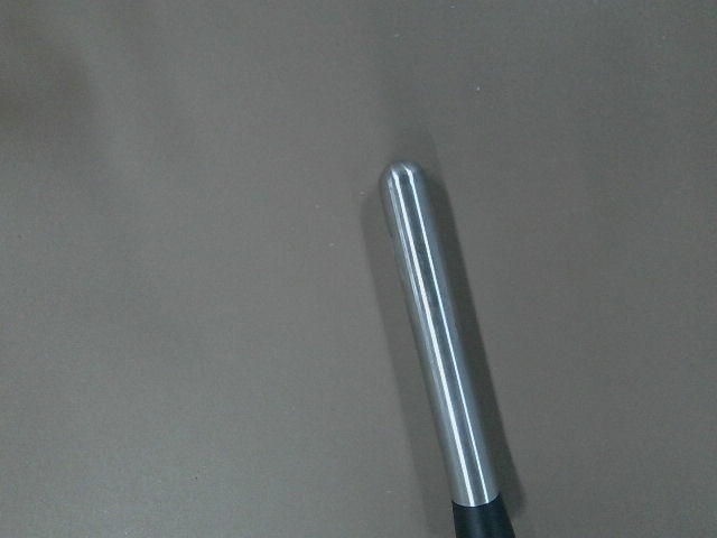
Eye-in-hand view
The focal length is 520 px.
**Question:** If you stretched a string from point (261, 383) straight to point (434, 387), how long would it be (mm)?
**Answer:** About 89 mm

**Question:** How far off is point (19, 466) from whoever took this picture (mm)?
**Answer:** About 269 mm

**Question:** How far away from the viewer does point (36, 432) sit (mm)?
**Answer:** About 268 mm

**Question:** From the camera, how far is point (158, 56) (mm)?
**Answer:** About 258 mm

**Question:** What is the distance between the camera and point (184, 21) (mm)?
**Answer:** About 257 mm

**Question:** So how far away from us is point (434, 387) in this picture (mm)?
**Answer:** About 261 mm

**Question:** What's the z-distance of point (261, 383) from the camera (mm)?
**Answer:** About 272 mm

